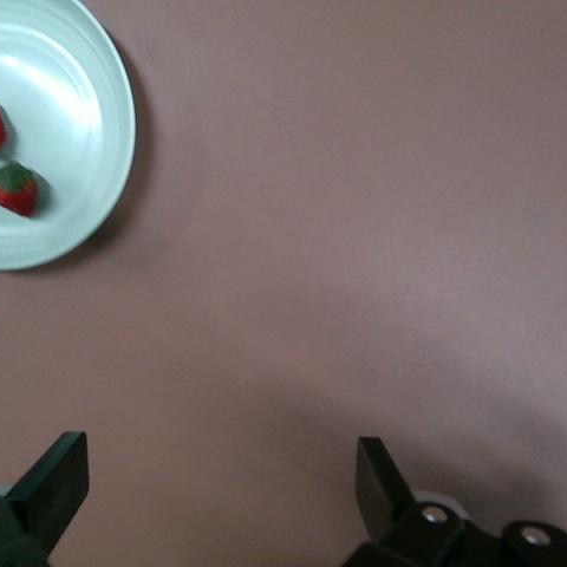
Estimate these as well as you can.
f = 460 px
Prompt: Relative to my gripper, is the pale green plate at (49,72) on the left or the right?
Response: left

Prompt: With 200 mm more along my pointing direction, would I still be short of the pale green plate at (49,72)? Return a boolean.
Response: false

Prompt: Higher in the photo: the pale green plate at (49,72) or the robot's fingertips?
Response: the pale green plate at (49,72)

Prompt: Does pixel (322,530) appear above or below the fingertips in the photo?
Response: below

